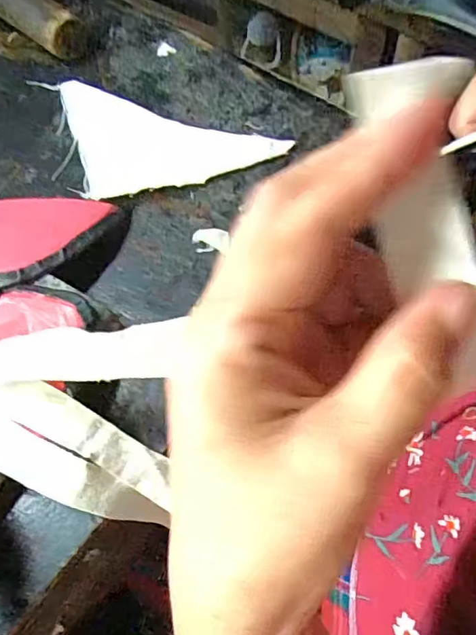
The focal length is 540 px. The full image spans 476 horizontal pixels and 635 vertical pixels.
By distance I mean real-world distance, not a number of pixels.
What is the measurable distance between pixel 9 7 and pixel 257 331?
382 millimetres

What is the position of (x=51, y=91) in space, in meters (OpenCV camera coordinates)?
(-0.125, -0.149, 0.385)

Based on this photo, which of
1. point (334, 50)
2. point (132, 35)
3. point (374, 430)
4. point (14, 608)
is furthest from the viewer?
point (334, 50)

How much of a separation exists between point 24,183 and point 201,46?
0.15 meters

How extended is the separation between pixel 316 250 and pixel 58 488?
0.18m

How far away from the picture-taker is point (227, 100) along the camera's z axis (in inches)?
14.26

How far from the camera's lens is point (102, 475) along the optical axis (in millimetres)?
248

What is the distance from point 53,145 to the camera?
36.4cm

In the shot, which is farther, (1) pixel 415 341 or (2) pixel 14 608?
(2) pixel 14 608

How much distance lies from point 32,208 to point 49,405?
0.13 m

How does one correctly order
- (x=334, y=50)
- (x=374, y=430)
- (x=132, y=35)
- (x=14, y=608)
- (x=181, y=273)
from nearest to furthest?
(x=374, y=430), (x=14, y=608), (x=181, y=273), (x=132, y=35), (x=334, y=50)

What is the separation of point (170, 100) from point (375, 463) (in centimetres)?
31.2

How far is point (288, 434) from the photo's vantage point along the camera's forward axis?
126 mm

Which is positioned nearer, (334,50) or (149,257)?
(149,257)

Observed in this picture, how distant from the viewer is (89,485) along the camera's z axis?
24.4 cm

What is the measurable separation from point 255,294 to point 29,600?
202 mm

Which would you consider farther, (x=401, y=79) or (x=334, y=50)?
(x=334, y=50)

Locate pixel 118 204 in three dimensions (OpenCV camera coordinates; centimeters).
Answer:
(-6.9, -6.3, 32.5)

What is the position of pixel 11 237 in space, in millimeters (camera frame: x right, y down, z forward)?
(-126, -42, 308)

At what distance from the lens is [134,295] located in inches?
11.98

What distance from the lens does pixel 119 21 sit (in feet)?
1.34

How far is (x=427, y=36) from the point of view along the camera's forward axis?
60.0 cm

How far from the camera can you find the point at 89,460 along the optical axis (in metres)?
0.25
